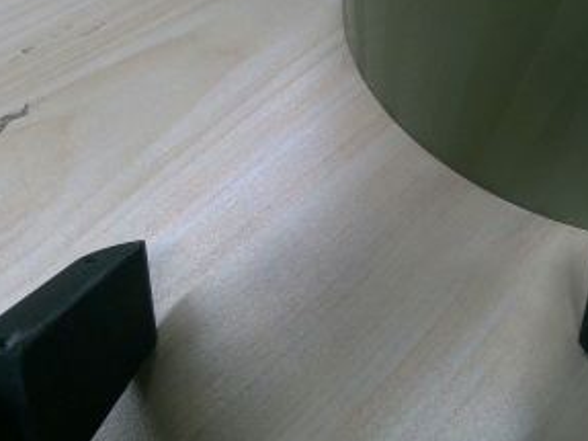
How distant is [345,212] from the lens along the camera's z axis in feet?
0.37

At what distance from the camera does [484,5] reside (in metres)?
0.07

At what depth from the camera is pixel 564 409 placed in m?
0.09

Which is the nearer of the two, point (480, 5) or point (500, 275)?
point (480, 5)

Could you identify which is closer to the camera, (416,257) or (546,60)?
(546,60)

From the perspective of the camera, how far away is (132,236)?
11.2cm

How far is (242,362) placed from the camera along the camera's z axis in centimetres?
9.7

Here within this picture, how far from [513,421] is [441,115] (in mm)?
65

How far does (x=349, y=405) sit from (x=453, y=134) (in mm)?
61

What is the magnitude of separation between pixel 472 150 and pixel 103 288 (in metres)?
0.08

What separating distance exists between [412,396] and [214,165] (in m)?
0.07

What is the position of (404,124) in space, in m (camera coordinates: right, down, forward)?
(0.030, -0.026, 0.120)

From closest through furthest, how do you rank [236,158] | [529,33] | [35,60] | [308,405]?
[529,33] → [308,405] → [236,158] → [35,60]

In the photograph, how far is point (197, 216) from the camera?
11.4 cm

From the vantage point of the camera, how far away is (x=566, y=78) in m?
0.07

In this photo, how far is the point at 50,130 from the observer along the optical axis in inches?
5.09

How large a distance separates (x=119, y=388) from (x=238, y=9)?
122 millimetres

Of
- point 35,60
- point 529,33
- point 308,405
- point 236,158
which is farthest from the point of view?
point 35,60

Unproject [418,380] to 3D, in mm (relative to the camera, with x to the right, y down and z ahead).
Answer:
(27, 34, 92)

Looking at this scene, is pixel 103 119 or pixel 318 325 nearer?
pixel 318 325

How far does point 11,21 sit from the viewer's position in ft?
0.50

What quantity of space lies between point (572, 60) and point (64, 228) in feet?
0.37

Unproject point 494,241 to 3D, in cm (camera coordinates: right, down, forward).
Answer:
(4.9, 0.5, 10.5)
